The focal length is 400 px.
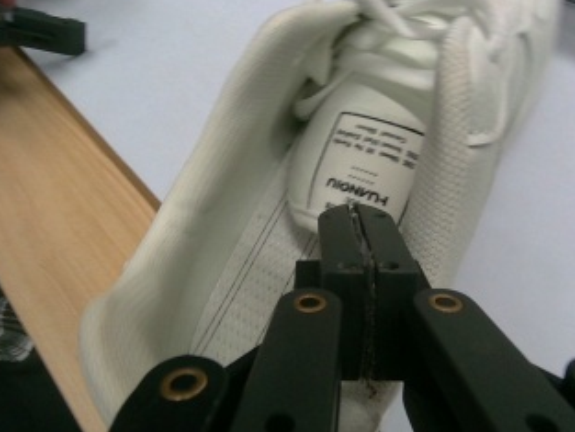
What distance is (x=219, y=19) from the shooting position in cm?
27.9

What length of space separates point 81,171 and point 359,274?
9.10 inches

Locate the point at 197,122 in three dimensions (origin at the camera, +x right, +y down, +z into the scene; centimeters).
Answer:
(-5.2, -5.5, 23.8)

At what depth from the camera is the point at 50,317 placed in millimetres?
216

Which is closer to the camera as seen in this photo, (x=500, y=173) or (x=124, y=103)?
(x=500, y=173)

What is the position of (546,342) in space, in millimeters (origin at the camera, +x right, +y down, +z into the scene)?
(102, 50, 149)

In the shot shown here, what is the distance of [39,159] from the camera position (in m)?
0.271

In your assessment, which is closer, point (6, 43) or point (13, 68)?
point (6, 43)

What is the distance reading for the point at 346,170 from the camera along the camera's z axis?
0.151m

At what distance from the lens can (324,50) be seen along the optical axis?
15.3 centimetres

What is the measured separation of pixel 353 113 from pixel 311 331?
0.111 m

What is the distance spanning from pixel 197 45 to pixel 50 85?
0.121 metres

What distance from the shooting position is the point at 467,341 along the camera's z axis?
0.198ft

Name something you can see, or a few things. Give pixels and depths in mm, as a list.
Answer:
- white sneaker (232, 223): 166 mm

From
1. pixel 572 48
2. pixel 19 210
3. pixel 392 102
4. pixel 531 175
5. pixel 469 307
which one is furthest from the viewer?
pixel 19 210

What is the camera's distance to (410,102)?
0.491 feet

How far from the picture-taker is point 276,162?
6.82 inches

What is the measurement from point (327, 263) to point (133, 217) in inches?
6.98
